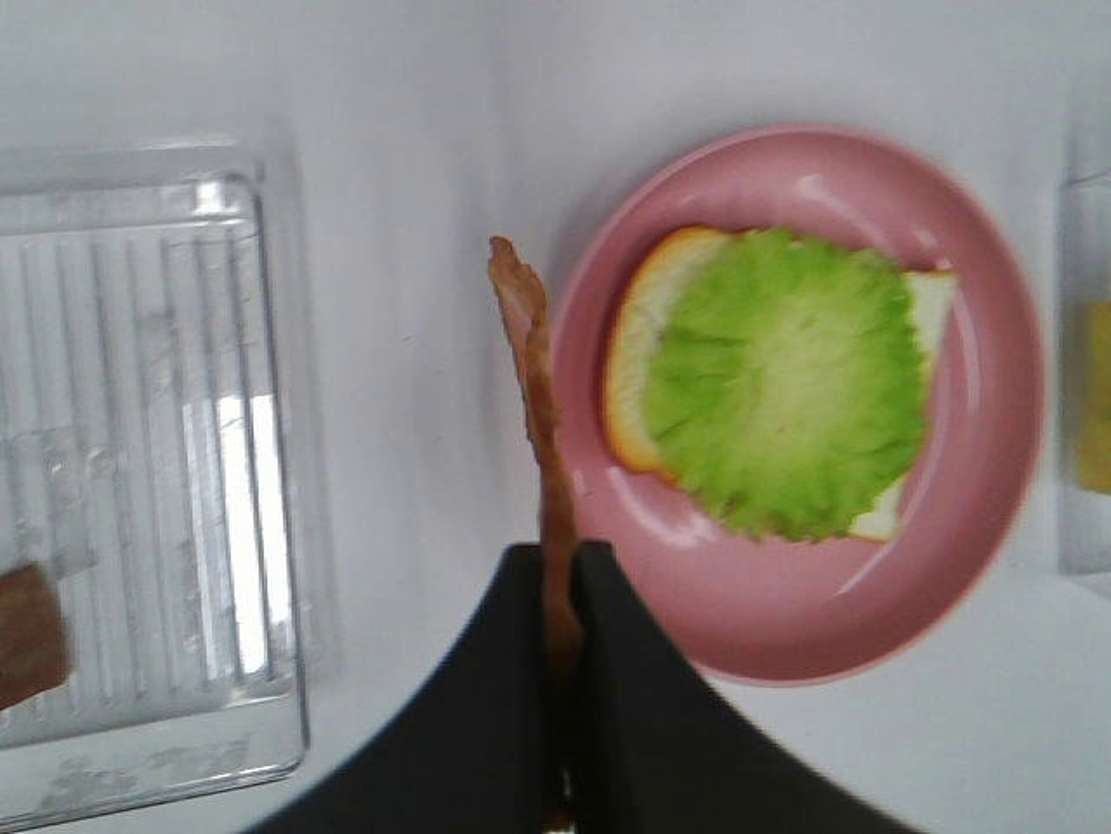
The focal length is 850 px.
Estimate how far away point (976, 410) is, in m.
0.357
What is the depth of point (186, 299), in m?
0.302
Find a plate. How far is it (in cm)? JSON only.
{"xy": [769, 612], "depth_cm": 34.4}
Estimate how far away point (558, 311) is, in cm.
30.2
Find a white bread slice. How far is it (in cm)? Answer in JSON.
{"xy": [681, 256], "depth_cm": 31.3}
